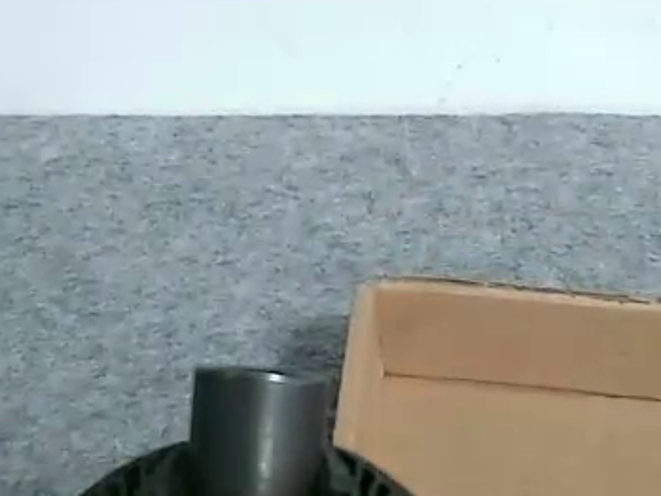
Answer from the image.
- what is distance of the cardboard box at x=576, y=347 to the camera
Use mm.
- ~264 mm
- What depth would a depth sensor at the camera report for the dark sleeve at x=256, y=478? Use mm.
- ~110 mm
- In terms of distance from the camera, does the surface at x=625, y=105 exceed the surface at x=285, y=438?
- yes
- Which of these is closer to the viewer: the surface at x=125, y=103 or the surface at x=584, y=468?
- the surface at x=584, y=468
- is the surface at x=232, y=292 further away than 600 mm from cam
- no
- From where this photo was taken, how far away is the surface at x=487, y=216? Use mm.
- ~354 mm
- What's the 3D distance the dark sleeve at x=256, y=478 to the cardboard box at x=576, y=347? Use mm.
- ~176 mm
